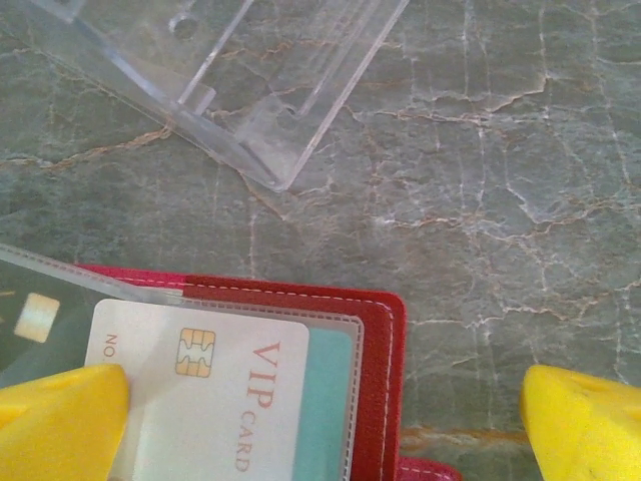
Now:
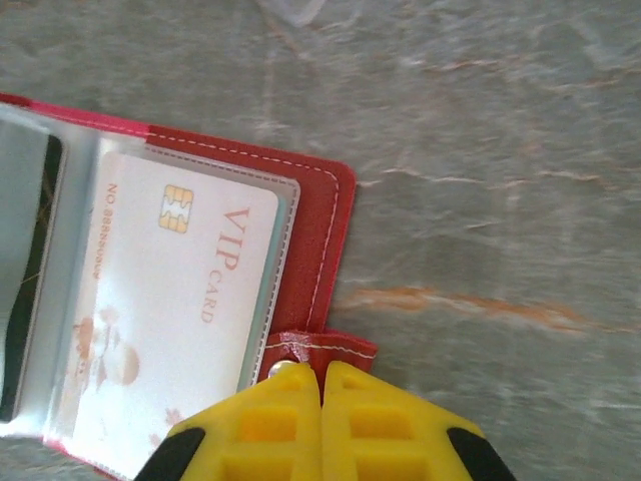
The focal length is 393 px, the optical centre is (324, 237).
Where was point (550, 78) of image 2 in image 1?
[499, 231]
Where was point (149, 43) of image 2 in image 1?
[126, 208]
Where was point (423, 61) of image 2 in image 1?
[394, 220]
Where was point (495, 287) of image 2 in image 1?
[486, 417]
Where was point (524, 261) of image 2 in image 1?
[506, 389]
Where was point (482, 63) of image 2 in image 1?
[443, 220]
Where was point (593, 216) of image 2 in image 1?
[554, 343]
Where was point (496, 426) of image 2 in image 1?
out of view
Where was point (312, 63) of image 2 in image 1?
[294, 224]
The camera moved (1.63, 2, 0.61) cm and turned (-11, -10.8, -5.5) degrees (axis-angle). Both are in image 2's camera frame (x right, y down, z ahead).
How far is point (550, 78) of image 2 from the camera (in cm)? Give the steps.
Match in image 1: (499, 231)
Lens distortion: small
Without the rotation = (499, 231) rotated by (11, 10.8, 5.5) degrees = (605, 172)
Parallax in y = 172 - 78 = 94 px
Pixels from centre = 172 - 237 = -65 px
Depth = (focal length × move down - pixels from centre × move ahead) / parallax = (393 × 2 - (-65) × 0.61) / 94 = (786 - (-39.65)) / 94 = 825.65 / 94 = 8.8 cm
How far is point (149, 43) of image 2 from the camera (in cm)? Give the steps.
Match in image 1: (126, 208)
Lens distortion: small
Without the rotation = (126, 208) rotated by (11, 10.8, 5.5) degrees = (214, 120)
Parallax in y = 120 - 43 = 77 px
Pixels from centre = 120 - 237 = -117 px
Depth = (focal length × move down - pixels from centre × move ahead) / parallax = (393 × 2 - (-117) × 0.61) / 77 = (786 - (-71.37)) / 77 = 857.37 / 77 = 11.1 cm
